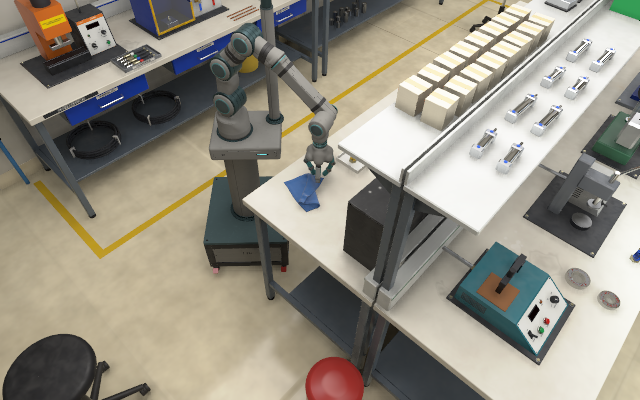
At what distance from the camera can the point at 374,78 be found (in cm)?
398.0

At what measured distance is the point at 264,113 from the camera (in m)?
2.203

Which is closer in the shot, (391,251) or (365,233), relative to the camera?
(391,251)

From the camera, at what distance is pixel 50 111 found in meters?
2.273

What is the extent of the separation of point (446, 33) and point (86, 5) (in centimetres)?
333.4

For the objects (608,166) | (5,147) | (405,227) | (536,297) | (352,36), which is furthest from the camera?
(352,36)

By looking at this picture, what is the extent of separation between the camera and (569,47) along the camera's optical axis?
1.568 m

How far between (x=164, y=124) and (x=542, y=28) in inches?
100.23

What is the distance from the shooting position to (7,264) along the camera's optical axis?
2.657 metres

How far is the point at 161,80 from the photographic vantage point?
353.3 cm

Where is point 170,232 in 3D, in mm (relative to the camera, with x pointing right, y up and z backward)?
(-956, -208, -2832)

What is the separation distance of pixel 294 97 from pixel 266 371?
2.311 metres

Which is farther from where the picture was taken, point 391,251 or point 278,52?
point 278,52

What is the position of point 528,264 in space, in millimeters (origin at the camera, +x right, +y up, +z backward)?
(758, -234, -1609)

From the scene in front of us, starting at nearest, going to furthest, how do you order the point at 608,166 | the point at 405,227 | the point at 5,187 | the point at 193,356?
the point at 405,227 < the point at 608,166 < the point at 193,356 < the point at 5,187

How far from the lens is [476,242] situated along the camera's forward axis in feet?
5.849

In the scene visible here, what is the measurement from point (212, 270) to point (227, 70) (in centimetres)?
130.9

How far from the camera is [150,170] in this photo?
3.186 metres

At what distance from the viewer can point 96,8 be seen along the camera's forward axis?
255.5 centimetres

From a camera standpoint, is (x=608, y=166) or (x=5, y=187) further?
(x=5, y=187)

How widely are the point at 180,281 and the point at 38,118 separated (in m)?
1.137

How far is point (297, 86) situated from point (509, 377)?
4.157ft

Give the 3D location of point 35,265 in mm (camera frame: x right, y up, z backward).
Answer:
(-1706, -393, -2656)
